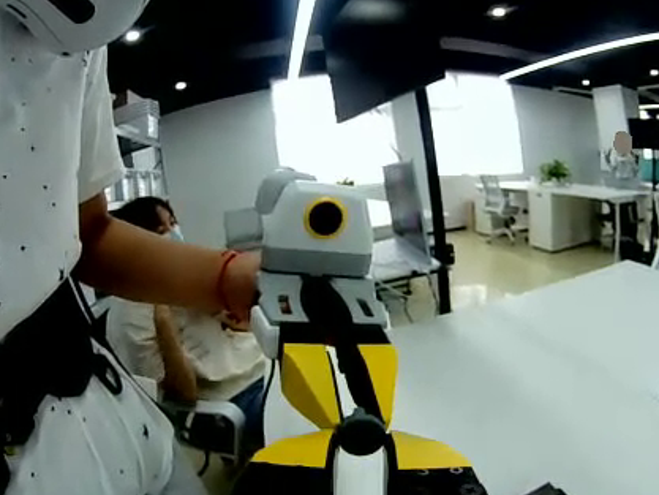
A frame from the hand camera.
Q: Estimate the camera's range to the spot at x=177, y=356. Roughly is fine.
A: around 78 centimetres
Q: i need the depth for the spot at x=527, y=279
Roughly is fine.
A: around 259 centimetres
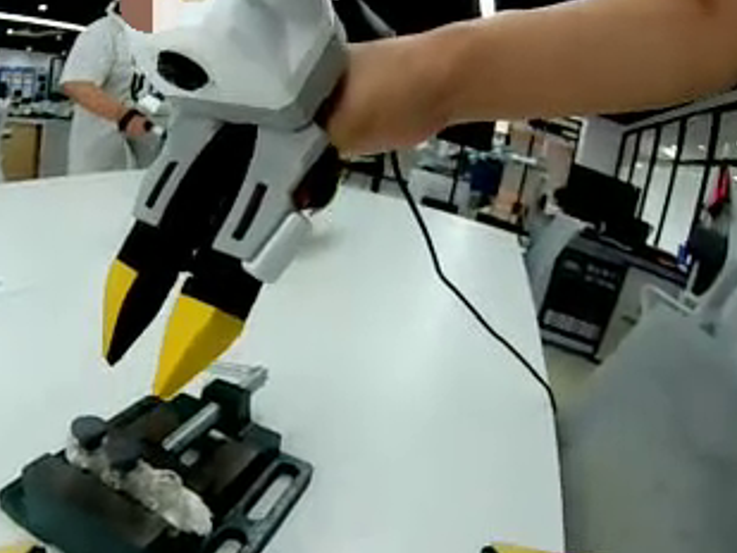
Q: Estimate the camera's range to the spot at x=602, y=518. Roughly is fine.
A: around 32 centimetres
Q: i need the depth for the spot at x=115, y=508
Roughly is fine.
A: around 18 centimetres
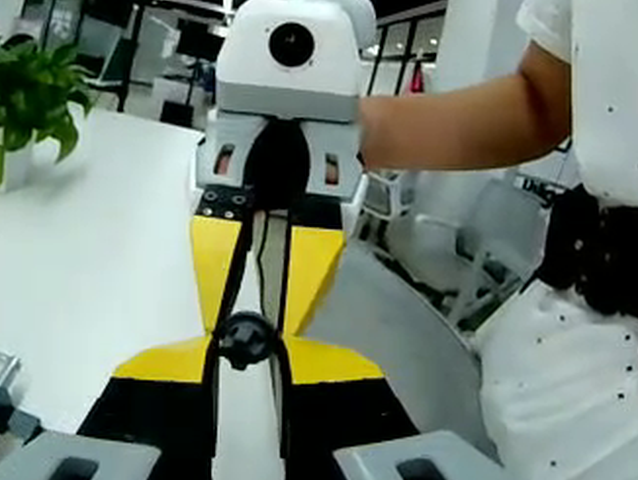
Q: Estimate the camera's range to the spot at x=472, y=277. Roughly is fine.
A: around 184 centimetres
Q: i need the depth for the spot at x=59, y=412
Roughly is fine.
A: around 30 centimetres
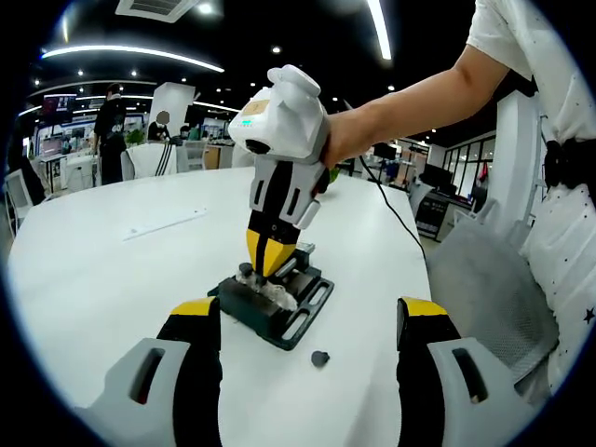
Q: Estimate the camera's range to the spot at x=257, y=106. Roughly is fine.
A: around 13 centimetres
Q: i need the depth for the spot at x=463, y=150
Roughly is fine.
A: around 427 centimetres
